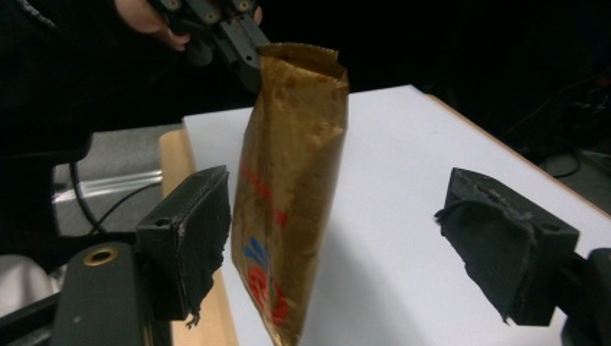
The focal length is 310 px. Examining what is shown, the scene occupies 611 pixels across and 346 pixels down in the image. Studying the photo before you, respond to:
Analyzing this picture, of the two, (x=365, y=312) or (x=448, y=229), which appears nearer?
(x=448, y=229)

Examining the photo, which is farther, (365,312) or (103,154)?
(103,154)

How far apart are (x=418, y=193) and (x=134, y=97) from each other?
4.182 ft

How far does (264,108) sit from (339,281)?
9.15 inches

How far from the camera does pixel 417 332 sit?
0.293 m

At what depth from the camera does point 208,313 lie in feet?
1.037

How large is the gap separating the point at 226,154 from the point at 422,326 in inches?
13.70

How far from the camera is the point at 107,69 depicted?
11.90 inches

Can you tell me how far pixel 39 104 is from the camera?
0.328 m

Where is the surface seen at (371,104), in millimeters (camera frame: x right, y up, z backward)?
(135, 140, -642)

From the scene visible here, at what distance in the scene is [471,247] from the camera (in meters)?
0.086

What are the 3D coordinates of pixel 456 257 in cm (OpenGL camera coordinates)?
(17.5, -9.8, -36.1)

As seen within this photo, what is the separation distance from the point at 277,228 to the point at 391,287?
220 mm

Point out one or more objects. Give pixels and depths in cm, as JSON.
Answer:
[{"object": "bag", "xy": [288, 195], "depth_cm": 14.8}]

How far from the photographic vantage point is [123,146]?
153.5cm

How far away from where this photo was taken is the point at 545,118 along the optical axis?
1.404 metres

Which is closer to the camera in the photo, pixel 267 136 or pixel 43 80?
pixel 267 136

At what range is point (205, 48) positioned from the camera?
27.2cm
